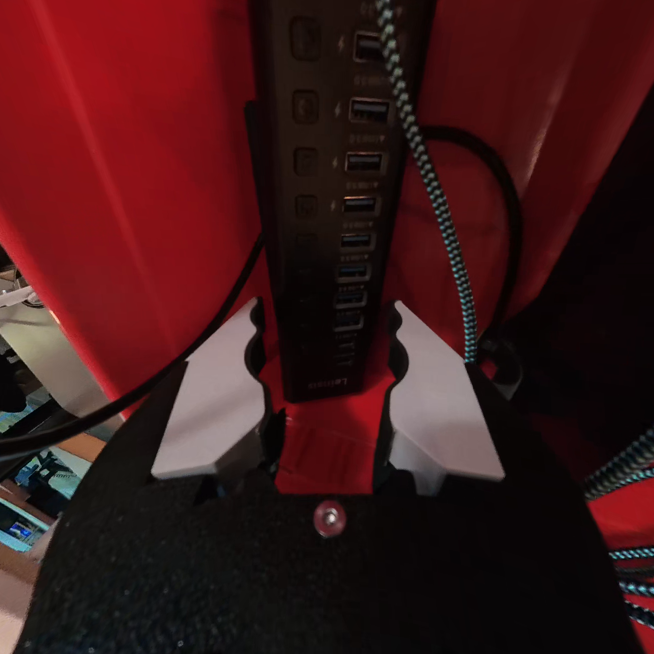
[request] Which is further off, the red bin at (123, 158) or the black USB hub at (329, 211)?
[reply] The black USB hub.
[request] What's the 3D distance the black USB hub at (329, 211) to the red bin at (123, 158)? Spell it out.
[reply] Six centimetres.
[request] Is the point at (460, 428) or is the point at (487, 158) the farther one from the camera?
[reply] The point at (487, 158).
